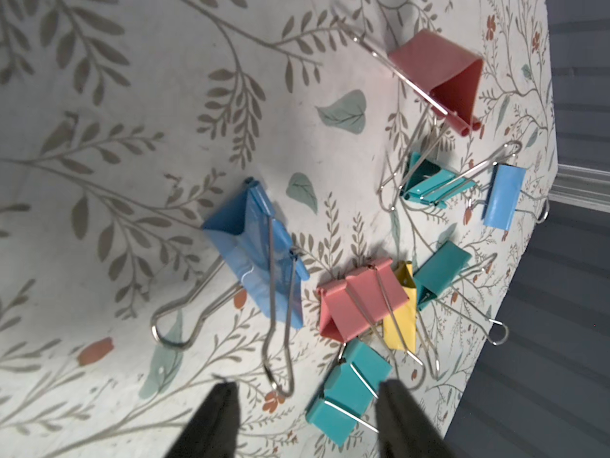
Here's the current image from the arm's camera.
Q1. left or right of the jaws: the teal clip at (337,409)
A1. right

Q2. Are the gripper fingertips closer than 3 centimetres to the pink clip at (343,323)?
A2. Nope.

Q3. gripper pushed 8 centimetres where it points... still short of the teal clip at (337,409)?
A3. Nope.

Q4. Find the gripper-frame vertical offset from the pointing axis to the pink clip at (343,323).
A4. Down 2.7 centimetres.

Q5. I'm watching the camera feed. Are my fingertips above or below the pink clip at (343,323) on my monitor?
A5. Below.

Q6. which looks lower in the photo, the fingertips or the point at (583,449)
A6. The point at (583,449).

